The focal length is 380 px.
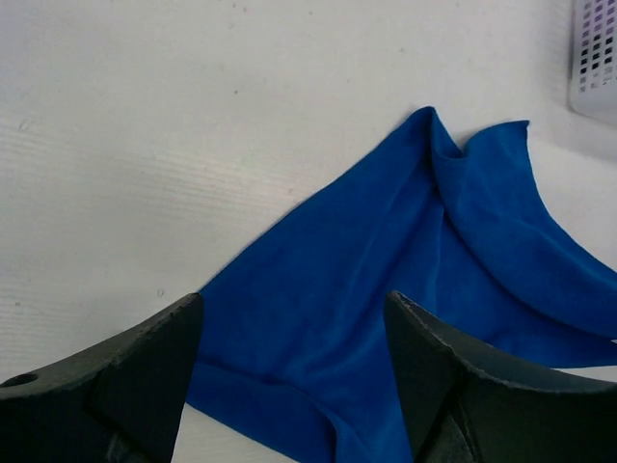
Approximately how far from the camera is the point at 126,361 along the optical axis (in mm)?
85

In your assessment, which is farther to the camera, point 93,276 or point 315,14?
point 315,14

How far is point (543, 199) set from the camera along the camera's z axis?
16.94 inches

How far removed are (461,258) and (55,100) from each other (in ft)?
1.125

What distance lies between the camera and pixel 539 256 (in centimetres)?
38.0

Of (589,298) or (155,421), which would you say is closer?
(155,421)

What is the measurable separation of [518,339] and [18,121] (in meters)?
0.454

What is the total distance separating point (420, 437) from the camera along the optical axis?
10.2cm

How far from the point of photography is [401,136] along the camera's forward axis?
1.055ft

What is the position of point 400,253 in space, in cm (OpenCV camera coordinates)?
(7.4, 1.6, 32.3)

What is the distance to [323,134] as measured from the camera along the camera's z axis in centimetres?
29.2

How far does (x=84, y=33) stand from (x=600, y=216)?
0.589 m

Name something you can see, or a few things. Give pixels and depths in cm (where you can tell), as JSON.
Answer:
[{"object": "blue towel", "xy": [405, 289]}, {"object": "basket", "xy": [597, 58], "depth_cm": 41.0}]

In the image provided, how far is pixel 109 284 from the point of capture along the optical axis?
8.92 inches

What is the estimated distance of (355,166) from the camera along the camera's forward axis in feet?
1.000

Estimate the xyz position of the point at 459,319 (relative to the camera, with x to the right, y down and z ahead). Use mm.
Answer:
(141, 83, 366)

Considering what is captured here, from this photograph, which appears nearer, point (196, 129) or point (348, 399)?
point (196, 129)

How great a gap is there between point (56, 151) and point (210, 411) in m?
0.188
